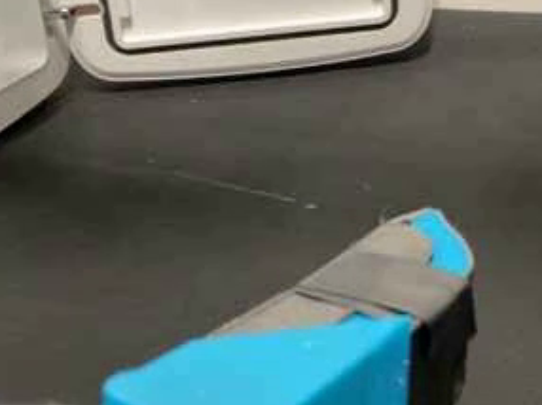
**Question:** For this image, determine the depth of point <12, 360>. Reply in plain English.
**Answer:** The distance between the lens and point <12, 360> is 34.3 cm.

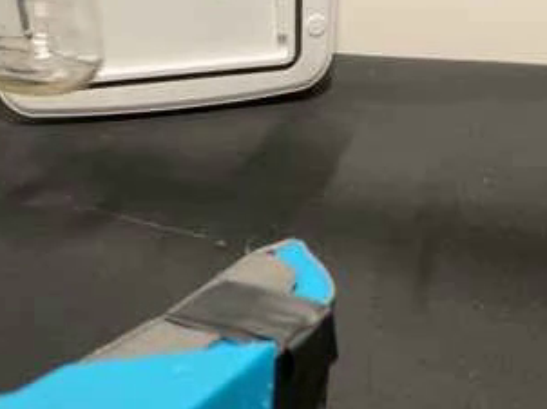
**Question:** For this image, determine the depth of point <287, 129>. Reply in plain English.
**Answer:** The distance between the lens and point <287, 129> is 57.6 cm.

